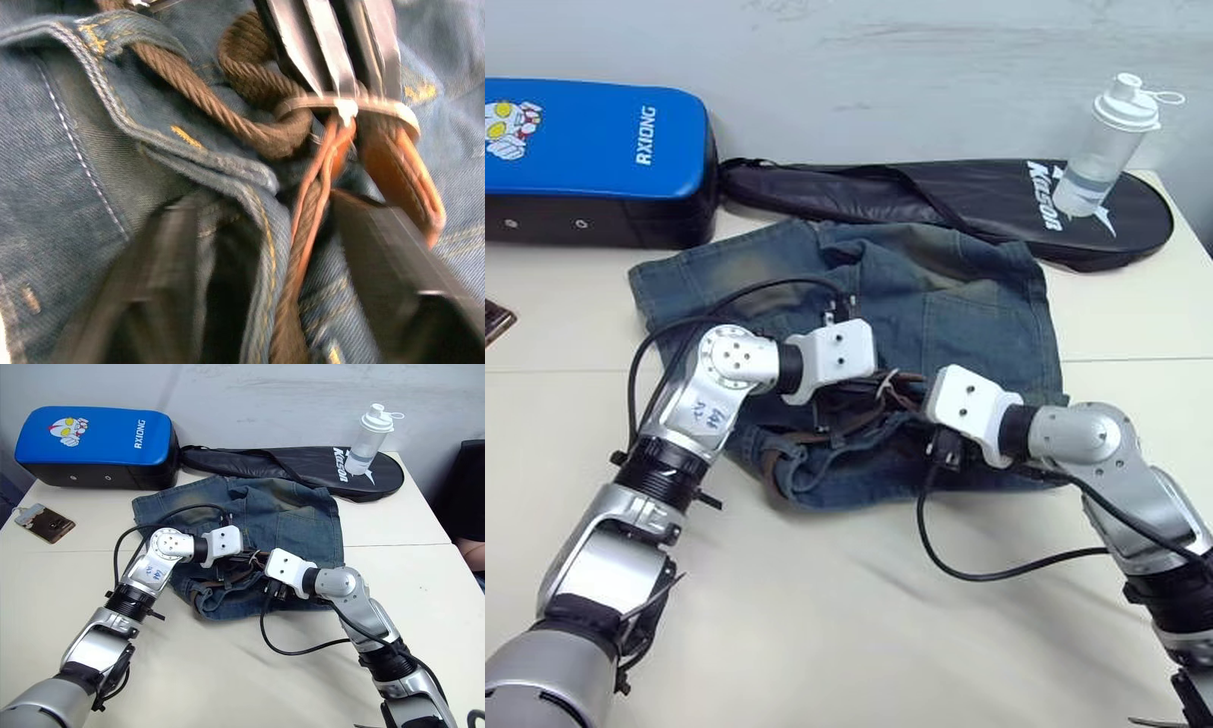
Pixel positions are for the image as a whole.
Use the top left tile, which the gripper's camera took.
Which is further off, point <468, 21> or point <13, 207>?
point <468, 21>
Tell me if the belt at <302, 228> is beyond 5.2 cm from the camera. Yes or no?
yes
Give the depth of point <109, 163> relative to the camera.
10.2 cm
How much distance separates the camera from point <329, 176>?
8.6 cm
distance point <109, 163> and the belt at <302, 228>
6.9 cm
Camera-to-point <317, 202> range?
8.1 cm
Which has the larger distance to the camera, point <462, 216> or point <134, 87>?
point <462, 216>
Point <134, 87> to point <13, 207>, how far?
5.3 cm
